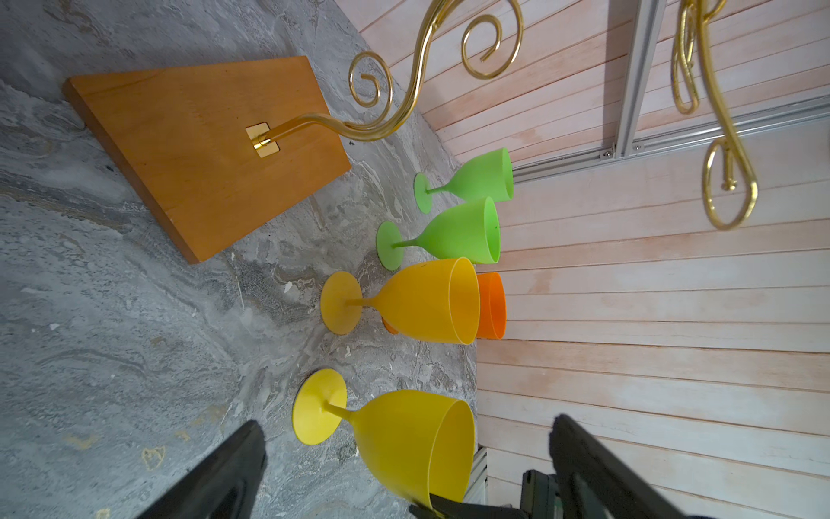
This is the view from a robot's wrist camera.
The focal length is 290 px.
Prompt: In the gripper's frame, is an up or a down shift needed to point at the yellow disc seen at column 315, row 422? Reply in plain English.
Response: To aim directly at the yellow disc seen at column 315, row 422, the end effector must shift, in its own frame, down.

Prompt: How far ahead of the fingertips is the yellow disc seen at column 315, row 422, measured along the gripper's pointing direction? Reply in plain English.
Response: Counting only the direction the gripper points, the yellow disc seen at column 315, row 422 is ahead of the jaw tips by 147 mm.

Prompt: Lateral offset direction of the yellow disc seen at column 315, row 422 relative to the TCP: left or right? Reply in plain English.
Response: Relative to my fingers, the yellow disc seen at column 315, row 422 is on my left.

